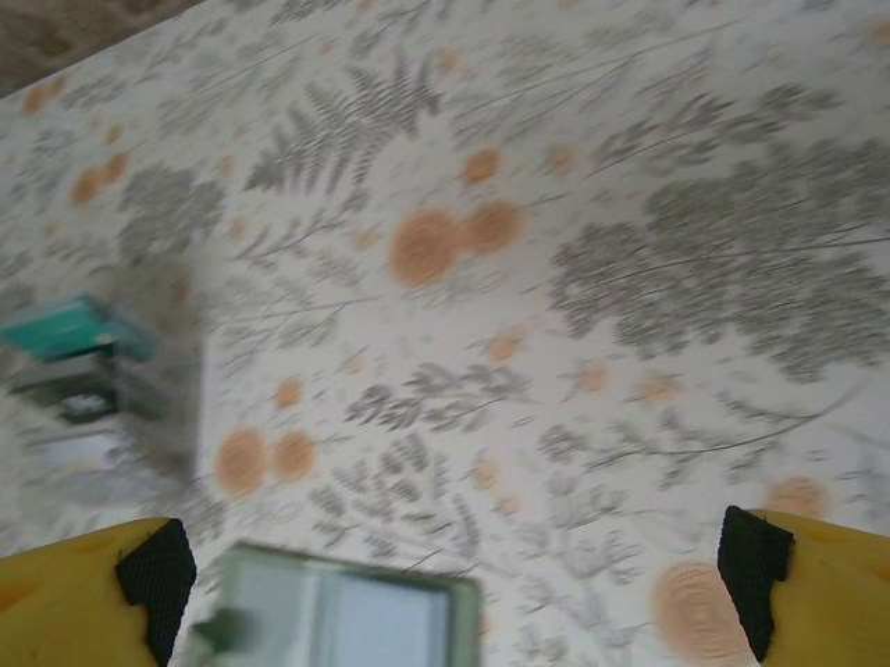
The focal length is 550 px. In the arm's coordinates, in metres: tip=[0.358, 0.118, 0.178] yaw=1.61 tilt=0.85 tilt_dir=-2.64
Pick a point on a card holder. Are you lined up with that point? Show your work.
Card holder: pixel (341, 619)
Going straight down, the gripper lands at: (627, 511)
Offset right in the picture ≈ -0.143 m
Offset up in the picture ≈ -0.050 m
Picture right, in the arm's axes = (cos(yaw), sin(yaw)) = (cos(1.61), sin(1.61)) = (-0.039, 0.999)
Picture up, in the arm's axes = (-sin(yaw), cos(yaw)) = (-0.999, -0.039)
Move = offset right × picture right + offset up × picture up = -0.143 × (-0.039, 0.999) + (-0.050) × (-0.999, -0.039) = (0.056, -0.141) m
New position = tip + move = (0.358, 0.118) + (0.056, -0.141) = (0.414, -0.023) m
Distance to move = √(0.056² + (-0.141)²) = 0.152 m
Lined up (within 0.02 m)? 0.152 ≥ 0.02, so no
